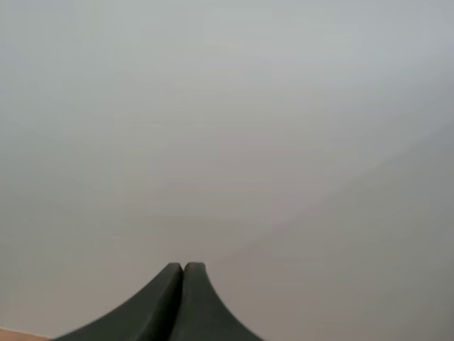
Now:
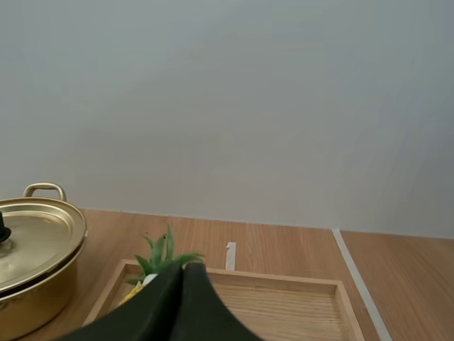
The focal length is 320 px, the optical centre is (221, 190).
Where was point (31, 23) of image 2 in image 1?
[130, 228]
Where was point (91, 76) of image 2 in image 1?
[165, 263]
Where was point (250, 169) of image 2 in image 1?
[283, 338]
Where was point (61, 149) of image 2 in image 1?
hidden
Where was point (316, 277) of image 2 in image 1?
out of view
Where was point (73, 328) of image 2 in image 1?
out of view
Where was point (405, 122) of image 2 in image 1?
[408, 310]
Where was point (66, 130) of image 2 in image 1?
hidden
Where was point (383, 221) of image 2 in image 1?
out of view
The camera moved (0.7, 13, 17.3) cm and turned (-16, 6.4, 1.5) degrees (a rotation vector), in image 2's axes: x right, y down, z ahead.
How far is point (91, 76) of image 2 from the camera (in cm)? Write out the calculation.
Match in image 1: (165, 263)
Lens distortion: small
Corrected for the turn = (165, 263) rotated by (16, -6.4, -1.5) degrees = (130, 175)
Shift in y = 175 - 76 = 99 px
Pixels from centre = 175 - 190 = -15 px
Depth = (focal length × move down - pixels from centre × move ahead) / shift = (320 × 13 - (-15) × 17.3) / 99 = (4160 - (-259.5)) / 99 = 4419.5 / 99 = 44.6 cm
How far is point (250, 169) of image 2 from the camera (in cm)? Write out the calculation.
Match in image 1: (283, 338)
Lens distortion: small
Corrected for the turn = (283, 338) rotated by (16, -6.4, -1.5) degrees = (245, 237)
Shift in y = 237 - 169 = 68 px
Pixels from centre = 237 - 190 = 47 px
Depth = (focal length × move down - pixels from centre × move ahead) / shift = (320 × 13 - 47 × 17.3) / 68 = (4160 - 813.1) / 68 = 3346.9 / 68 = 49.2 cm
